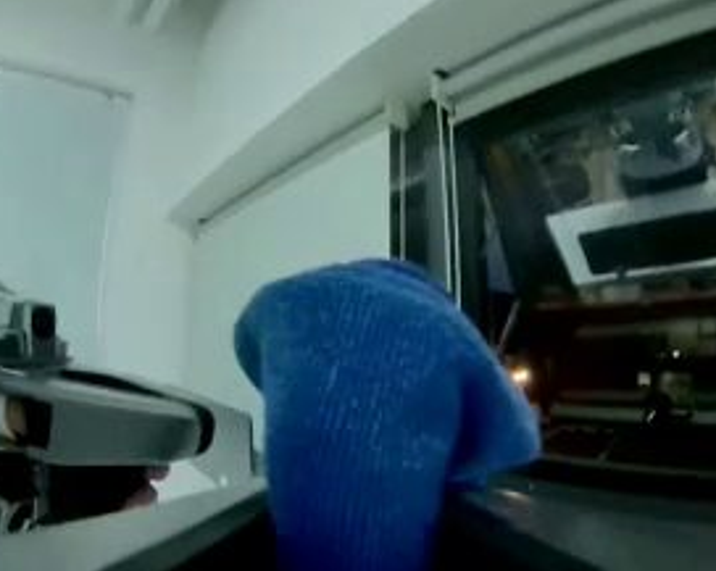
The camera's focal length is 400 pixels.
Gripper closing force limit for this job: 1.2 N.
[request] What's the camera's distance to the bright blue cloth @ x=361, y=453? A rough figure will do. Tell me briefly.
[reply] Looks like 0.08 m.
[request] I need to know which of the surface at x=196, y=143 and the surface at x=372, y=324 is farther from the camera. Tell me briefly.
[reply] Looks like the surface at x=196, y=143.
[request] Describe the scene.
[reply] A ribbed blue fabric item stands up in the center of the view, in a room with white walls. Pale blinds cover some of the windows, and an uncovered dark pane on the right shows reflections and a small bright light. On the left there is a rounded gray and black piece of equipment.
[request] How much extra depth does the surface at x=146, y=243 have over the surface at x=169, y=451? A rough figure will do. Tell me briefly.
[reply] Approximately 1.43 m.
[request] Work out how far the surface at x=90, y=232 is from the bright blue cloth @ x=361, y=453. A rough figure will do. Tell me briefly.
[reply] Roughly 1.78 m.
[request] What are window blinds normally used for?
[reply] They are used to block light and give privacy.
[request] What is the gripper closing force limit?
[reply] The gripper closing force limit is 1.2 N.
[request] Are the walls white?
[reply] Yes, they are white.
